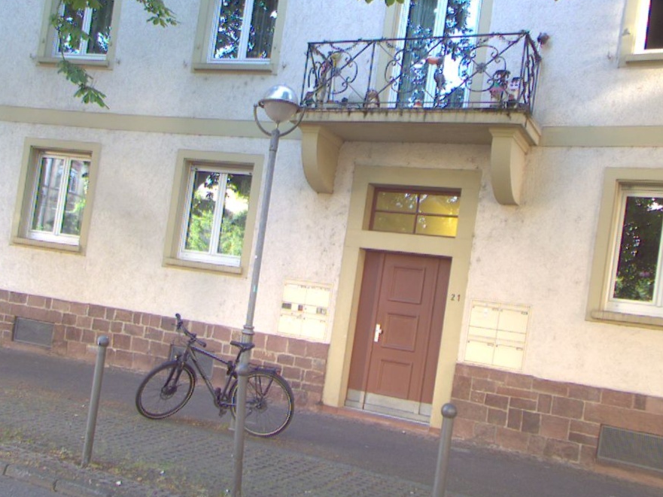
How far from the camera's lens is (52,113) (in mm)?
12609

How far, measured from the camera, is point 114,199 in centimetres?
1207

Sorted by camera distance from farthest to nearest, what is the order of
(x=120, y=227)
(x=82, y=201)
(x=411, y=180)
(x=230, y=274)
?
(x=82, y=201) → (x=120, y=227) → (x=230, y=274) → (x=411, y=180)

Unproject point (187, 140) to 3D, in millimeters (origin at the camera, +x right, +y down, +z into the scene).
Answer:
(-2295, -1633, 11789)

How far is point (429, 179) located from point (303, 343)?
2.83m

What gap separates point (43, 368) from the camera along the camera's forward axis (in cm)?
1094

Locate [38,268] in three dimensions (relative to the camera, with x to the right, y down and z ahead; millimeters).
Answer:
(-4971, 318, 12326)

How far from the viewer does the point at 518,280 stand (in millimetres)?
9570

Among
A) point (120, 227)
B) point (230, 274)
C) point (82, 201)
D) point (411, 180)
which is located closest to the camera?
point (411, 180)

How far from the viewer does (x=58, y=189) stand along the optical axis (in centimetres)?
1315

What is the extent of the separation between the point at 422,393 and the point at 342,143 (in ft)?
11.8

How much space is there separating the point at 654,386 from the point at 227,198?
6.66 meters

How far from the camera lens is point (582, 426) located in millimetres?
8878

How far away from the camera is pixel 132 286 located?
11.8 metres

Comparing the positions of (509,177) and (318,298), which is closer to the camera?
(509,177)

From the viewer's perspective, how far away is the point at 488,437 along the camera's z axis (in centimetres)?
926

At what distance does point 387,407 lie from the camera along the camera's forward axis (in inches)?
406

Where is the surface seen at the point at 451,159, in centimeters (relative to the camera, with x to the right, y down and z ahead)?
(159, -113, 1017)

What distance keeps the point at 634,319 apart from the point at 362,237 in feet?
12.1

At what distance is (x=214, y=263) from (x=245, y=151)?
174 centimetres

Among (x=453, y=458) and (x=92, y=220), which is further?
(x=92, y=220)

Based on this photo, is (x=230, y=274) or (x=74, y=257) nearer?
(x=230, y=274)

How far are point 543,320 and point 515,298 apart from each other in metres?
0.45
